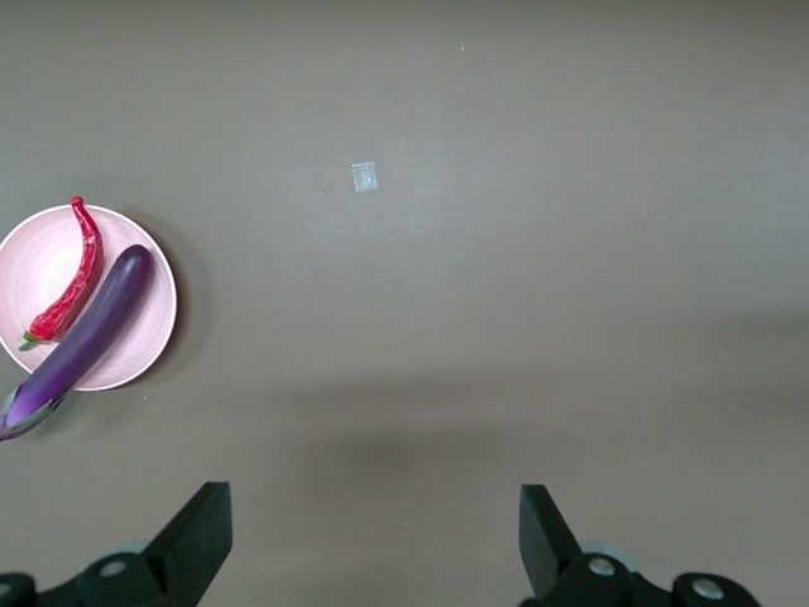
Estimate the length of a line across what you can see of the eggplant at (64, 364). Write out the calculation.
Real size ≈ 23.4 cm
Endpoints: (7, 438), (151, 255)
Size in the image = √((151 − 7)² + (438 − 255)²) = 233 px
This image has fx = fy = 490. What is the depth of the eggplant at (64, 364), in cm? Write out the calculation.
Depth = focal length × real size ÷ size in the image = 490 × 23.4 ÷ 233 = 49.2 cm
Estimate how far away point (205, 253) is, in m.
0.540
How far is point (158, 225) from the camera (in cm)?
53.8
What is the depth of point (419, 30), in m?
0.524
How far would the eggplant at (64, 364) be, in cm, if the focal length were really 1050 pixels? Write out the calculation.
Depth = focal length × real size ÷ size in the image = 1050 × 23.4 ÷ 233 = 105.5 cm
